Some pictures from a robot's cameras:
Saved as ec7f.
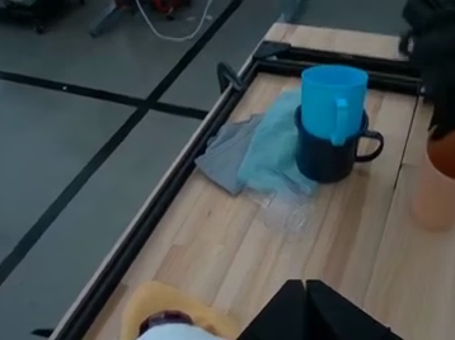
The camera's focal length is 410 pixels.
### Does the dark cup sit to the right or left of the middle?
right

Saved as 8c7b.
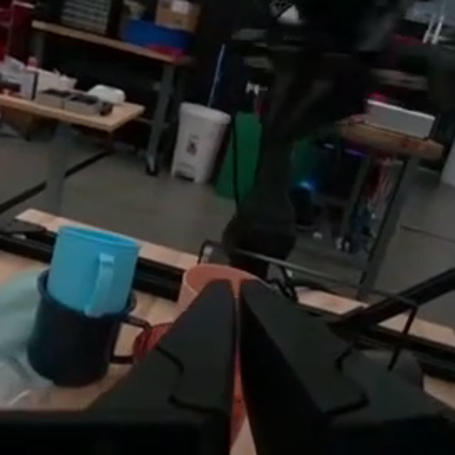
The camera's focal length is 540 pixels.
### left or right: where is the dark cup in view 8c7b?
left

